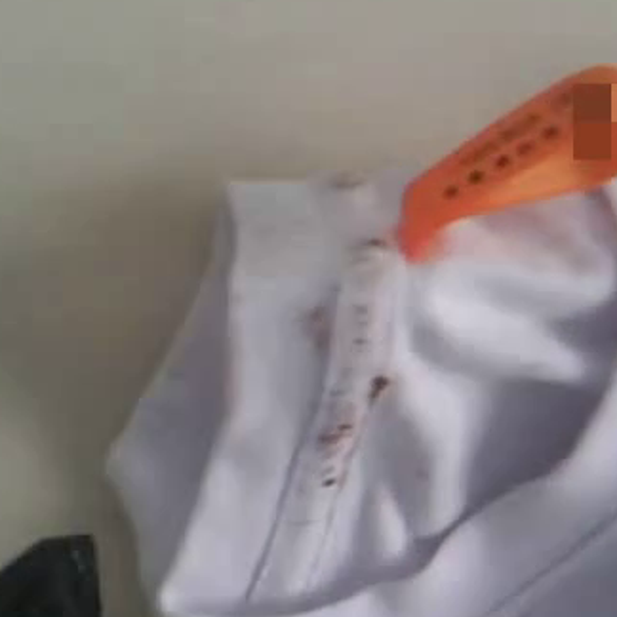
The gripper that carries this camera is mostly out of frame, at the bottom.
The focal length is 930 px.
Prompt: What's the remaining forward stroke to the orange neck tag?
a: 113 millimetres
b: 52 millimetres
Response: b

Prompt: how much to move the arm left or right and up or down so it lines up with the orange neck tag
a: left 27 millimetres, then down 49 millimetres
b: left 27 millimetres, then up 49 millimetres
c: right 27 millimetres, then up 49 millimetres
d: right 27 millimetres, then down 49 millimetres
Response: c

